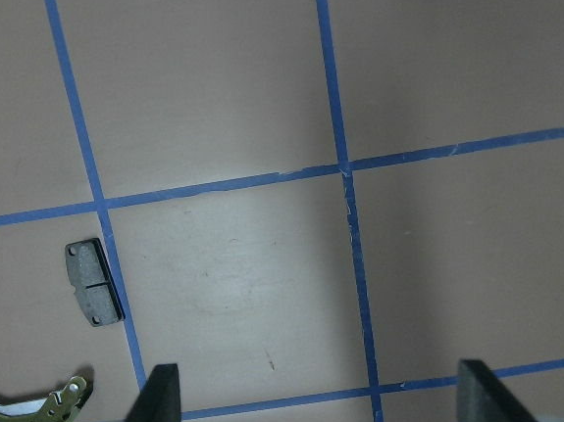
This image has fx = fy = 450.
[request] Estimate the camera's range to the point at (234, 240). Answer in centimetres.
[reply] 44.8cm
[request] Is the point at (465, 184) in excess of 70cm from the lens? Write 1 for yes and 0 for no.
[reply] 0
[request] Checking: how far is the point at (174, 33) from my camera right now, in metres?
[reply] 0.410m
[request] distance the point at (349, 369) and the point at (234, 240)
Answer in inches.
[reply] 7.2in
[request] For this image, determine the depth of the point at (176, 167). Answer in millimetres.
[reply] 434mm
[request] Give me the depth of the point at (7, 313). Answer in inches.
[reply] 18.3in
